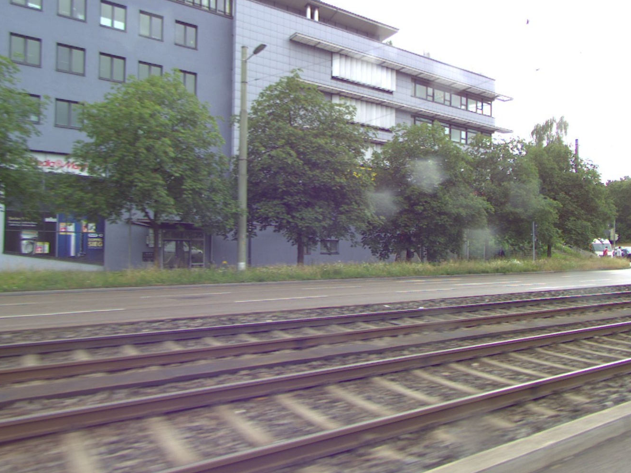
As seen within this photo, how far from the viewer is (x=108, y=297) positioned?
13.2 m

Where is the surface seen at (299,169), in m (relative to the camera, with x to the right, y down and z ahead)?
(-0.85, -3.41, 24.70)

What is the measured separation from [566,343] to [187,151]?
58.5 feet

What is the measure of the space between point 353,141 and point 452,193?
10371 millimetres

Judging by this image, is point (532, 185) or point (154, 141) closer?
point (154, 141)

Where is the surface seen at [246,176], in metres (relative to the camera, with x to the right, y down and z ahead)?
(-3.95, -3.29, 26.58)

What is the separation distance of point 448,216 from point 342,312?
21091mm

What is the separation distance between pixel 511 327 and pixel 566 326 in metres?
0.90

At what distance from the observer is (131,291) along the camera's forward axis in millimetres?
15162

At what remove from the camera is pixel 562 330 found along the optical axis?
821 centimetres

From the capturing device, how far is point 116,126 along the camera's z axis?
2025 cm

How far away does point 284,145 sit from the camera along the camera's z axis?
956 inches

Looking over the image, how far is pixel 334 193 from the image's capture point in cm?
2592

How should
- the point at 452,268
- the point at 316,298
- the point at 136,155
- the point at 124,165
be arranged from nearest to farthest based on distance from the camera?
the point at 316,298 → the point at 124,165 → the point at 136,155 → the point at 452,268

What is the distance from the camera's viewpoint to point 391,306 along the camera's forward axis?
10992 millimetres

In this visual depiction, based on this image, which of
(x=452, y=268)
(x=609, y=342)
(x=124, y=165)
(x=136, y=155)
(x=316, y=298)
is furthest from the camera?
(x=452, y=268)

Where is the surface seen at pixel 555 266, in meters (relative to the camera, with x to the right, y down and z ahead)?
(17.11, 2.03, 34.30)

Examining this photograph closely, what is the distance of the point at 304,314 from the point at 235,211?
47.8 ft

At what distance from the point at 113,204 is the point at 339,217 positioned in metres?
11.2

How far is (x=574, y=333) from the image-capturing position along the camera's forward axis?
8.39 meters

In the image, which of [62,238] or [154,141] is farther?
[62,238]

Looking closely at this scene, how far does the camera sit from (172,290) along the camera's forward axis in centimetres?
1505

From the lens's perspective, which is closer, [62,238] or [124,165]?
[124,165]
